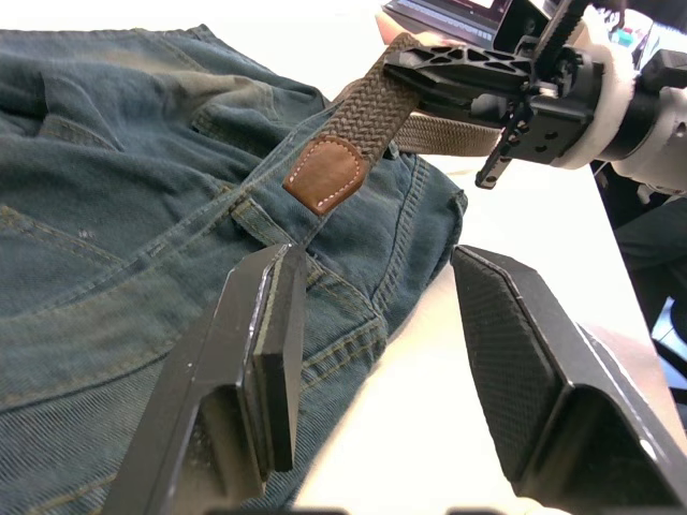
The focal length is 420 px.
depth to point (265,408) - 64 millimeters
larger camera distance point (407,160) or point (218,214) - Point (407,160)
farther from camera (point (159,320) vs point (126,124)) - Point (126,124)
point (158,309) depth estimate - 187 millimeters
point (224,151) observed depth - 291 millimeters
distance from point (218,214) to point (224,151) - 79 millimeters
